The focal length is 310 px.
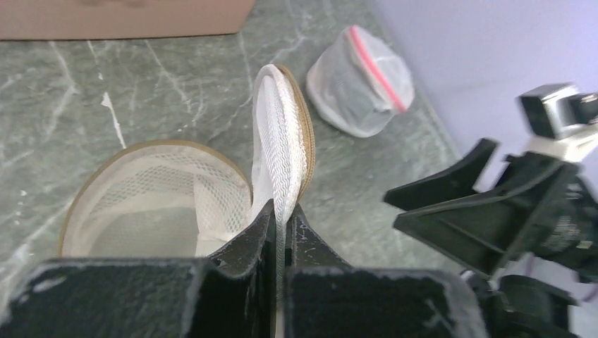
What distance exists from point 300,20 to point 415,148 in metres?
0.341

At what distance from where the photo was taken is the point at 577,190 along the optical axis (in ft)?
0.771

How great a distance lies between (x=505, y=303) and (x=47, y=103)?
1.978 feet

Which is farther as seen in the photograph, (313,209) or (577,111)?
(313,209)

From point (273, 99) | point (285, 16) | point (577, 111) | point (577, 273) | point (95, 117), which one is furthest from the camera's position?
point (285, 16)

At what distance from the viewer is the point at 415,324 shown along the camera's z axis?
30 millimetres

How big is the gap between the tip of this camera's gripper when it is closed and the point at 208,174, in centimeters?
15.6

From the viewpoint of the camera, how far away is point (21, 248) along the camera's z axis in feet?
0.946

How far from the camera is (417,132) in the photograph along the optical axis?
621mm

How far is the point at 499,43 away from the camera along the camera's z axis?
0.576m

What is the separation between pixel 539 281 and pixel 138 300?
0.493 meters

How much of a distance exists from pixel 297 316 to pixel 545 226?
0.272m

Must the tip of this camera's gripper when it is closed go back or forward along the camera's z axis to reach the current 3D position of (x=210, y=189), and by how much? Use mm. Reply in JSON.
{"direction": "forward", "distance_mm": 135}

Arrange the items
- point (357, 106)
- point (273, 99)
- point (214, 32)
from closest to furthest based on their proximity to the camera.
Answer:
point (273, 99)
point (357, 106)
point (214, 32)

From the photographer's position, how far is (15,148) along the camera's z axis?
0.317 m

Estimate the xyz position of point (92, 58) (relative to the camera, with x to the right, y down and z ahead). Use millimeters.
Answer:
(-266, -145, 390)

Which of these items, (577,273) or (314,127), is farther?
(314,127)

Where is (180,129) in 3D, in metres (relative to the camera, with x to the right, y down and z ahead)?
(-0.157, -0.055, 0.404)

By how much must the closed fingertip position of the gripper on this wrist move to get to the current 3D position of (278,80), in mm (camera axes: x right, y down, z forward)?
(-2, -58, -14)

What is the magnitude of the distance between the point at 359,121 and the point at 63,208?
1.261 feet

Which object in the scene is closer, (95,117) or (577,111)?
(577,111)

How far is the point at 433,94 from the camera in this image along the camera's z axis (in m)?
0.710

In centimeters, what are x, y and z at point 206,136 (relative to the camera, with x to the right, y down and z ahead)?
(-12.6, -4.6, 41.5)

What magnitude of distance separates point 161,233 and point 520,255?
0.346 metres

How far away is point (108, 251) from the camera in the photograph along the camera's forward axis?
31.2 centimetres

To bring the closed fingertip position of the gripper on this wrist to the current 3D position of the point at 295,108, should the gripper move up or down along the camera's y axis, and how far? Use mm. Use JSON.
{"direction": "up", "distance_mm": 44}

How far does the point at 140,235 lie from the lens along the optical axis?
13.09 inches
